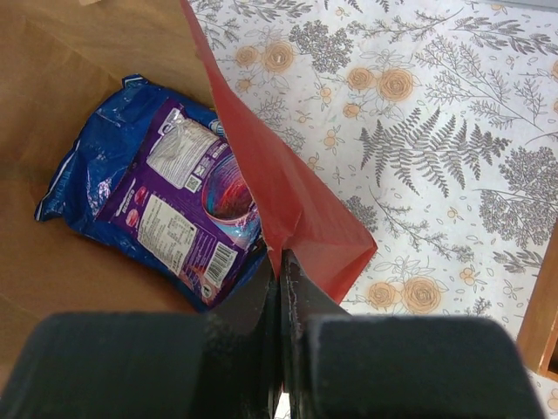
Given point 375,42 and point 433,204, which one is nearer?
point 433,204

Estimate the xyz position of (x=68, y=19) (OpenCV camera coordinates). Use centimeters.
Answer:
(-15.6, -14.1, 24.6)

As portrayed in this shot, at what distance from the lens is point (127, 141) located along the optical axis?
32.6cm

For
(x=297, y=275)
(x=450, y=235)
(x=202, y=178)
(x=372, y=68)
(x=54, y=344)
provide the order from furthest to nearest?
(x=372, y=68) → (x=450, y=235) → (x=202, y=178) → (x=297, y=275) → (x=54, y=344)

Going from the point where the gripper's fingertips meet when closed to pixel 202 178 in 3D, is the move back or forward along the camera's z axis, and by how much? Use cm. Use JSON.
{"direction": "forward", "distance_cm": 13.4}

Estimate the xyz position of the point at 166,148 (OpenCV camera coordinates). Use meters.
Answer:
(-0.102, -0.057, 0.302)

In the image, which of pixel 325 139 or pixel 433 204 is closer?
pixel 433 204

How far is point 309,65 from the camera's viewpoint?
1.358 feet

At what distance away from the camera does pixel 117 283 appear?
1.025ft

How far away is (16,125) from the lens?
27.8 centimetres

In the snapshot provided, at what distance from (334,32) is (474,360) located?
44.8 cm

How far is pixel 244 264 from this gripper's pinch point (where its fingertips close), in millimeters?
128

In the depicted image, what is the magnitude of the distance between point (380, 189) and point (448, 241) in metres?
0.09

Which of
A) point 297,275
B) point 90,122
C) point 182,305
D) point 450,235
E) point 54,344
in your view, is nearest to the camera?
point 54,344

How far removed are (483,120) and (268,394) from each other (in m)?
0.40

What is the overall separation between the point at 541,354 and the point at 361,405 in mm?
365

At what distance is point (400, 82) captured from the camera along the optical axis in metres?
0.39

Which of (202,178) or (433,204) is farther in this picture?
(433,204)

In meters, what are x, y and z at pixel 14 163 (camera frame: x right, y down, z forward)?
(-0.230, -0.043, 0.290)

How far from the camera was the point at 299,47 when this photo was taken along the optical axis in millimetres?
419

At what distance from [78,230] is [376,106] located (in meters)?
0.34

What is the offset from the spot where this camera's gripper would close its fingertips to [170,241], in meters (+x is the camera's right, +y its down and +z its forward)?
(-0.096, 0.006, 0.147)

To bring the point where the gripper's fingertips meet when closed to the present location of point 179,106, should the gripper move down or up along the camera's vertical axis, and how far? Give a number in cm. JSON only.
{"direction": "up", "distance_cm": 11.6}

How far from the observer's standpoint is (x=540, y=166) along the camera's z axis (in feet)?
1.16

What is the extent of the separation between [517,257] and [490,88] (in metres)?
0.18

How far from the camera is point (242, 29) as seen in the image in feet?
1.43

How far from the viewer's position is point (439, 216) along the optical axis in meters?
0.37
